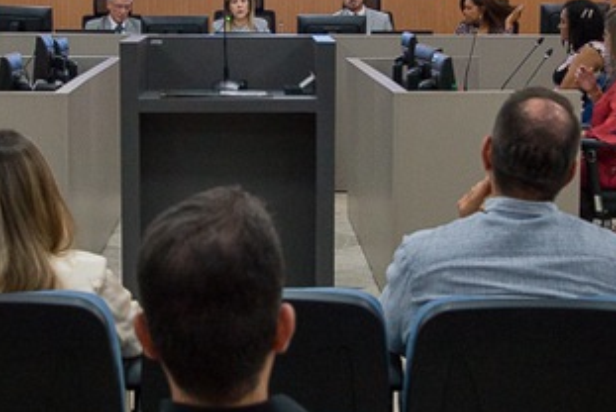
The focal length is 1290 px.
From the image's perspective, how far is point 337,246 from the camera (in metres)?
6.70

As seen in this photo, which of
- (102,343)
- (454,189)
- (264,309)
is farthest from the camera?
(454,189)

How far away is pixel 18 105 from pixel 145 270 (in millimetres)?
3347

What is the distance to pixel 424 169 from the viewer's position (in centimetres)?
501

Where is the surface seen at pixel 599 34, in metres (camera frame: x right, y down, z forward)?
(1.53, -0.91, 6.86)

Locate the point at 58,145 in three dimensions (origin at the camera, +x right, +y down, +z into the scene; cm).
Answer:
(-92, -22, 472)

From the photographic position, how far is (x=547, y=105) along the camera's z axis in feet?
8.84

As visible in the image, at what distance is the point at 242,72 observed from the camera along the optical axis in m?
6.36

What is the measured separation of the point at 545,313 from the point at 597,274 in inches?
12.8

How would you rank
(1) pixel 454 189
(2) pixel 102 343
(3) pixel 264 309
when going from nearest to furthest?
(3) pixel 264 309, (2) pixel 102 343, (1) pixel 454 189

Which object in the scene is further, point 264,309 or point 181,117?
point 181,117

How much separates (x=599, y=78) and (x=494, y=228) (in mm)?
3951

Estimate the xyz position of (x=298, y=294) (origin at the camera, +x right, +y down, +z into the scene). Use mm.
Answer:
(-18, 154, 2302)

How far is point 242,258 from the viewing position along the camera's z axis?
55.5 inches

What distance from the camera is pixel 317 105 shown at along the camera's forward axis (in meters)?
5.05

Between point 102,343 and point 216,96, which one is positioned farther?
point 216,96

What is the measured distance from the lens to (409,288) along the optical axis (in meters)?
2.63

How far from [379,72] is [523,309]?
4359mm

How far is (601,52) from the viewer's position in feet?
20.6

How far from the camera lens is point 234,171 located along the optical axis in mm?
5692

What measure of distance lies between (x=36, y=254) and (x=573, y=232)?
106 centimetres

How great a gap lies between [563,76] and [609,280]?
4.14 meters
